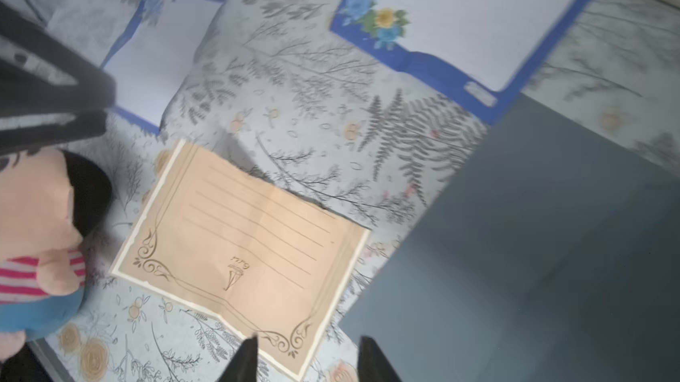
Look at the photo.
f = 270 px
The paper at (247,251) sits 25 centimeters from the camera.
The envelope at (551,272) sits 18 centimeters from the camera.
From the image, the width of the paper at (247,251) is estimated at 13 centimeters.
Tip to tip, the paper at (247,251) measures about 18 centimeters.
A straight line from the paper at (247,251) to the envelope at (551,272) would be 23 centimeters long.
